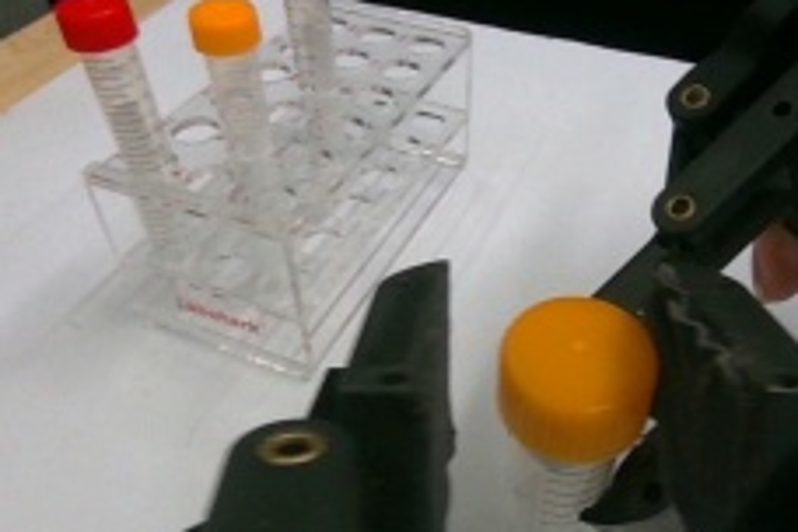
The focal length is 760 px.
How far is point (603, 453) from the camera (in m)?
0.099
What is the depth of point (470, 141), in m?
0.405
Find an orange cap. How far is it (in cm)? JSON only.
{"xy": [579, 358], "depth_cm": 9.9}
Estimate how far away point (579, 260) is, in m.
0.340
